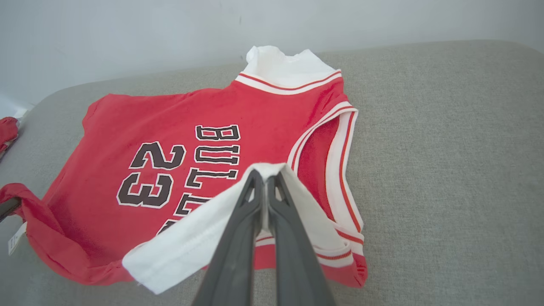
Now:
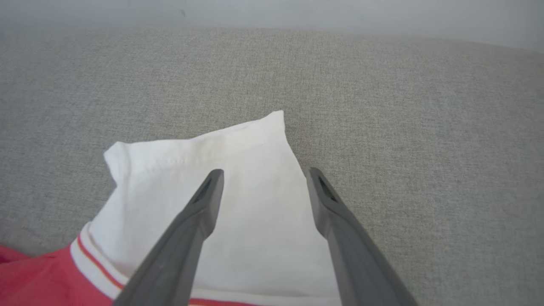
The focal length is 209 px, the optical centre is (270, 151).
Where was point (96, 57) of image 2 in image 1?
[212, 77]
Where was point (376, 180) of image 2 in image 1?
[367, 112]
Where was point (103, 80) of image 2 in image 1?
[219, 86]
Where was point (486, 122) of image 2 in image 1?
[441, 81]
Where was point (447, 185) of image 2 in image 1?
[411, 111]
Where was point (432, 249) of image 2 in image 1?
[401, 139]
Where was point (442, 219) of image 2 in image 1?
[408, 126]
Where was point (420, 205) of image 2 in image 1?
[393, 121]
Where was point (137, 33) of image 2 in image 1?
[230, 65]
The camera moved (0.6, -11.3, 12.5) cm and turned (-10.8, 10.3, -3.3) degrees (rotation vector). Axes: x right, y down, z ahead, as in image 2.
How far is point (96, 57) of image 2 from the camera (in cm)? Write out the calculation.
Same point in image 1: (212, 77)
Lens distortion: too large to triangulate
Depth ≈ 18.4 cm
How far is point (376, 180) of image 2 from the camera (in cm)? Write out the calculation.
Same point in image 1: (367, 112)
Lens distortion: small
Corrected for the turn = (367, 112) rotated by (10.8, -10.3, 3.3) degrees = (331, 78)
Shift in y = 78 - 180 = -102 px
Pixels from centre = 78 - 151 = -73 px
Depth = (focal length * move down - pixels from centre * move ahead) / shift = (209 * (-11.3) - (-73) * 12.5) / (-102) = (-2361.7 - (-912.5)) / (-102) = -1449.2 / (-102) = 14.2 cm
